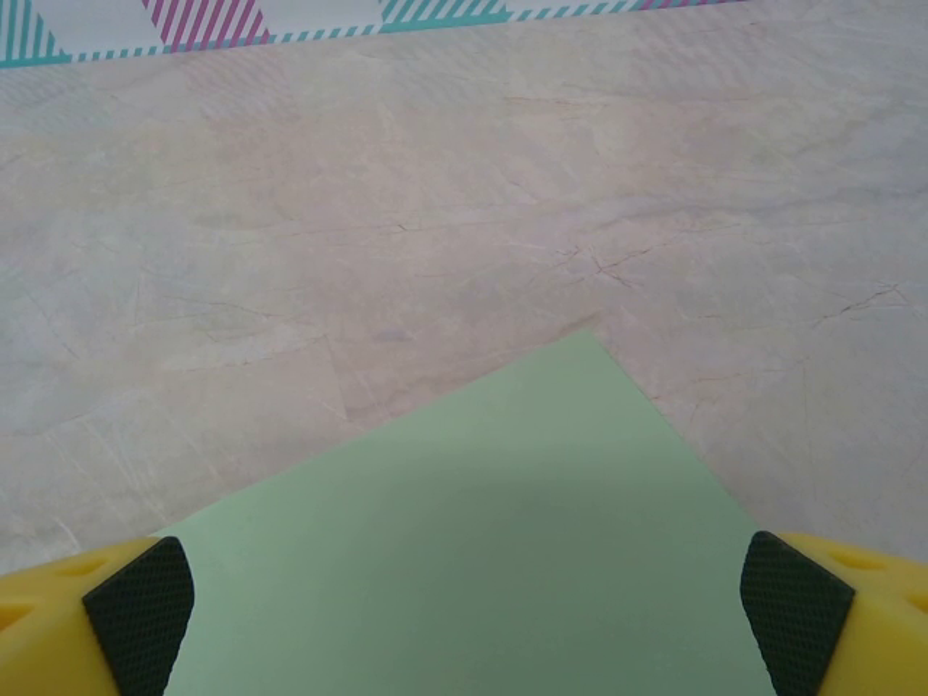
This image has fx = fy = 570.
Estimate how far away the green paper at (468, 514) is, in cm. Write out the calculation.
Physical size ≈ 16.2 cm
Edge pixels: (197, 514), (744, 514)
Size in pixels = 744 - 197 = 547 px
Distance = focal length × physical size / size in pixels = 570 × 16.2 / 547 = 16.9 cm
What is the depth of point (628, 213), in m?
0.24
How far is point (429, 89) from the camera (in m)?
0.32
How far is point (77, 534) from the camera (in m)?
0.18
